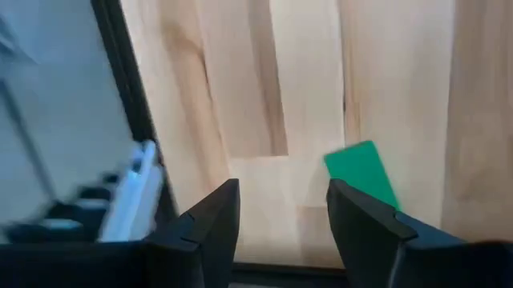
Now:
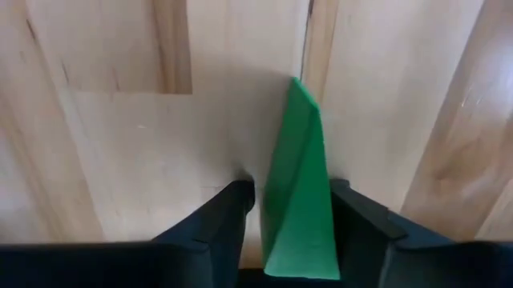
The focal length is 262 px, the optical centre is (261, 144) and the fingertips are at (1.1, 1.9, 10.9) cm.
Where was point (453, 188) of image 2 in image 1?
[476, 206]
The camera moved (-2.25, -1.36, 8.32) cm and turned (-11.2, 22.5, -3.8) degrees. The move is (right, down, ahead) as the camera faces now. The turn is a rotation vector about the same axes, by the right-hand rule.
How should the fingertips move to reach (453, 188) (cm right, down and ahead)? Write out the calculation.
Match in image 1: (476, 206)
Lens distortion: small
With the camera's turn undone = (476, 206) rotated by (11.2, -22.5, 3.8) degrees = (335, 155)
Parallax in x = 335 - 453 = -118 px
Pixels from centre = 335 - 261 = 74 px
Depth = (focal length * move right - pixels from centre * move ahead) / parallax = (262 * (-2.25) - 74 * 8.32) / (-118) = (-589.5 - 615.68) / (-118) = -1205.18 / (-118) = 10.2 cm
Right of the camera = (x - centre x) * depth / focal length = (453 - 261) * 10.2 / 262 = 7.5 cm
Down from the camera = (y - centre y) * depth / focal length = (188 - 144) * 10.2 / 262 = 1.7 cm
Offset = (right, down, depth) - fingertips = (7.5, 1.7, 10.2) - (1.1, 1.9, 10.9) = (6.4, -0.2, -0.7) cm
Would the fingertips close on that exact spot? no
